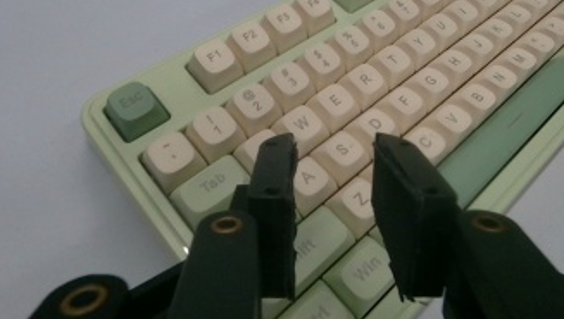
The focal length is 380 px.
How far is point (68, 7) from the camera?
224mm

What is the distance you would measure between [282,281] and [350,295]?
0.052 m

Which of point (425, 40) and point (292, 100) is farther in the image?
point (425, 40)

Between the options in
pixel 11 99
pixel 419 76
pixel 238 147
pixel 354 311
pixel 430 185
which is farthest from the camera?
pixel 11 99

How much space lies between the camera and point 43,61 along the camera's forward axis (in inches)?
7.98

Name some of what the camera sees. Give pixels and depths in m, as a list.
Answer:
- keyboard (411, 47): 0.173 m

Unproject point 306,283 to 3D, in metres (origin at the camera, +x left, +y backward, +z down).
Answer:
(-0.008, -0.123, 0.040)

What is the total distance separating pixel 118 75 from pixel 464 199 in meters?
0.178

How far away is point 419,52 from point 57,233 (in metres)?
0.177

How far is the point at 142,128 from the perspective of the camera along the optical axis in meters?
0.146

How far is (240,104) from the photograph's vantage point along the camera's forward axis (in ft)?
0.486

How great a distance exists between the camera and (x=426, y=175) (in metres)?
0.081

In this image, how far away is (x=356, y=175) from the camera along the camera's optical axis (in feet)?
0.478

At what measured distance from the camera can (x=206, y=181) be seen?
135 mm

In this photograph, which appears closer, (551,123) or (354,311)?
(354,311)

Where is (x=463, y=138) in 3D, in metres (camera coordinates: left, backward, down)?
(-0.077, -0.156, -0.009)

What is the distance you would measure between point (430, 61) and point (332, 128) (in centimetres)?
6.7

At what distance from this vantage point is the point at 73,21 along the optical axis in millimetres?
218
